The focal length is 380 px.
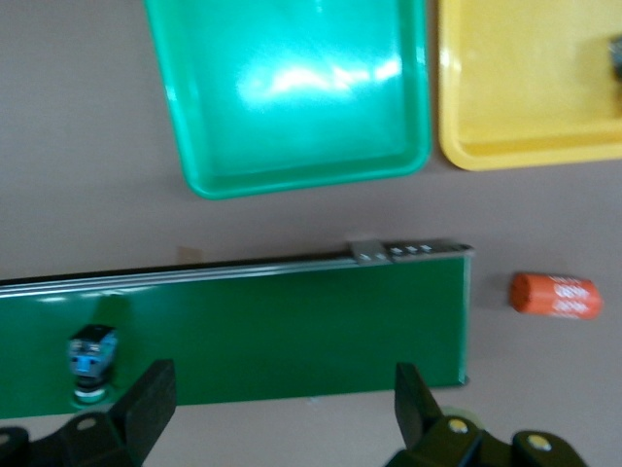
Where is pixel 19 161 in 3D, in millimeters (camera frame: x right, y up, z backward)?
(-320, 81, -406)

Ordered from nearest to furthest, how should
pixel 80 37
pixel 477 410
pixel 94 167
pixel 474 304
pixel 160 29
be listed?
pixel 160 29, pixel 80 37, pixel 94 167, pixel 474 304, pixel 477 410

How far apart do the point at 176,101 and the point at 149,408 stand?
0.313 meters

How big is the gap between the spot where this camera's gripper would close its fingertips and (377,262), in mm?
218

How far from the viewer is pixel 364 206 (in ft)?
1.372

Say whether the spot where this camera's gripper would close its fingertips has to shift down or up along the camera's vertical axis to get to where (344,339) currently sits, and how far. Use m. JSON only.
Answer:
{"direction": "down", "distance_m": 0.048}

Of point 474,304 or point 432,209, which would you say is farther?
point 474,304

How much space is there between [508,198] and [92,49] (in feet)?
1.516

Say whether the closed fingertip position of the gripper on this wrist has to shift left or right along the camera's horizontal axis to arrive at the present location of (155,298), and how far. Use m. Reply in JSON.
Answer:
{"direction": "left", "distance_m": 0.148}

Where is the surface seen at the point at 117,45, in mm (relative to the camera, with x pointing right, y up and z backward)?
(-195, 189, -371)

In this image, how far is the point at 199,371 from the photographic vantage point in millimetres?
401

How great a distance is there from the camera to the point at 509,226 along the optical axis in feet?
1.389

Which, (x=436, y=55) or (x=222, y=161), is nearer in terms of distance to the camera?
(x=436, y=55)

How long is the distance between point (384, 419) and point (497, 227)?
0.966 ft

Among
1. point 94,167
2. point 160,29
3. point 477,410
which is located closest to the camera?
point 160,29

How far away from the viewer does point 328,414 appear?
19.91 inches

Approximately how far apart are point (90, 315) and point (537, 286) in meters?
0.479

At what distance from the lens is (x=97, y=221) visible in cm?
42.6

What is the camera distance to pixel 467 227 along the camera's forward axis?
42.4 centimetres

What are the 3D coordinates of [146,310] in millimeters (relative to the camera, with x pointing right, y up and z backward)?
(-171, -77, -382)

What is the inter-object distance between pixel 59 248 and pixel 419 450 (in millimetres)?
474

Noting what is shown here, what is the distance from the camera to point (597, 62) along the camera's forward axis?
370 millimetres

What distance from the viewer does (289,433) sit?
516mm

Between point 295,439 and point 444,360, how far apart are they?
25.2 centimetres

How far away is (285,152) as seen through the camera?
1.315 ft

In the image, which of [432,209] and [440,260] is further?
[432,209]

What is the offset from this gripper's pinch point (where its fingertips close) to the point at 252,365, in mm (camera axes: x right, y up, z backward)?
(-54, -78, -235)
